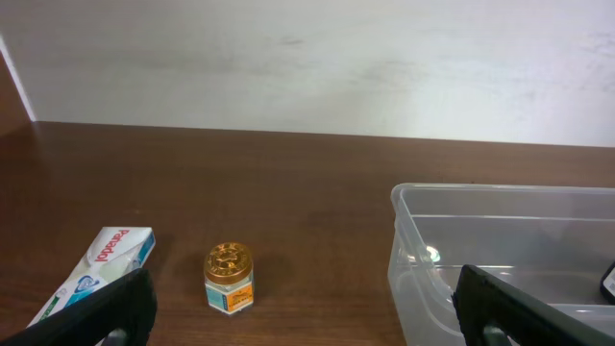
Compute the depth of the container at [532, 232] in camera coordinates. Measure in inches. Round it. 12
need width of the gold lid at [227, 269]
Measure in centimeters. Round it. 4
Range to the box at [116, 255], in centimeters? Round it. 28
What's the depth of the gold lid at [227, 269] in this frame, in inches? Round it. 10
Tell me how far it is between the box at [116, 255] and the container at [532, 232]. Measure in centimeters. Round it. 40
